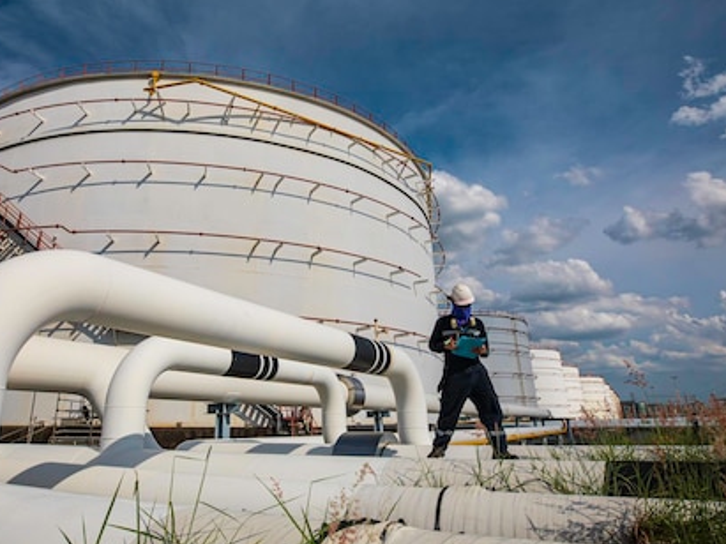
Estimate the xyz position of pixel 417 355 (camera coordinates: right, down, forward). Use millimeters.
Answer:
(2028, 3224, 21320)

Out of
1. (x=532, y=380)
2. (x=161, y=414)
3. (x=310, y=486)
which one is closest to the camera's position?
(x=310, y=486)

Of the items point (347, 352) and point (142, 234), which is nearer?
point (347, 352)

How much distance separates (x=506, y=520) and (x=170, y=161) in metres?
18.0

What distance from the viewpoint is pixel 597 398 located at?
67320 mm

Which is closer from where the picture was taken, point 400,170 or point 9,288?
point 9,288

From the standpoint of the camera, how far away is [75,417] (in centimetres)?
1560

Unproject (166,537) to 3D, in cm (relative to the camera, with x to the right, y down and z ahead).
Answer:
(-60, 81, 160)

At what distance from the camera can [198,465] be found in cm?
420

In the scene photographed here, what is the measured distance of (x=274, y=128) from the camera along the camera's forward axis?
20578 mm

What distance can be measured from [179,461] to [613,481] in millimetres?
3036

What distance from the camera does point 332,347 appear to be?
211 inches

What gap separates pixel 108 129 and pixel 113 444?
16.5 meters

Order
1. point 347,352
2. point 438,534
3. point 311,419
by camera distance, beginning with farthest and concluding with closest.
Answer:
point 311,419
point 347,352
point 438,534

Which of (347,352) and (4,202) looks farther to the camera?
(4,202)

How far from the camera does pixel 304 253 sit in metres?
18.9

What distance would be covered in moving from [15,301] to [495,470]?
10.4ft

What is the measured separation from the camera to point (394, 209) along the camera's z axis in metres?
23.4

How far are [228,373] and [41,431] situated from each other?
33.2ft

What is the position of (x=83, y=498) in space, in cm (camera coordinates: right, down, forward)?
(-103, 83, 189)

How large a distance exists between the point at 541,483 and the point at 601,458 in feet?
2.48

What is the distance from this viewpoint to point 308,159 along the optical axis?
20703 millimetres

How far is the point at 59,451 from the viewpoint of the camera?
215 inches
